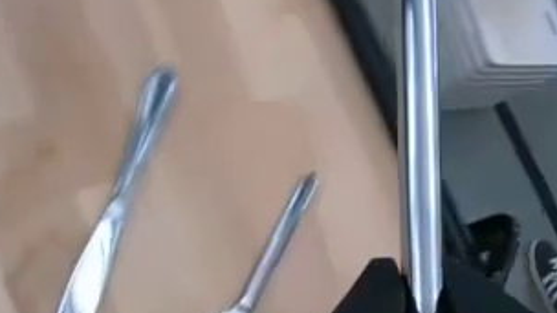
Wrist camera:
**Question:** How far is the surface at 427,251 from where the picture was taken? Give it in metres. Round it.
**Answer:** 0.09 metres

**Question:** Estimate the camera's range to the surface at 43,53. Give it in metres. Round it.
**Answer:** 0.39 metres

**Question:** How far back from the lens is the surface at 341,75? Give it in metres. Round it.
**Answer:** 0.48 metres

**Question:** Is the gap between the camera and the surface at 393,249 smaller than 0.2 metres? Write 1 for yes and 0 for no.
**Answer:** 0

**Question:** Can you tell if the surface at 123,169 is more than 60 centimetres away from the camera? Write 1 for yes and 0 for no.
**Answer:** 0

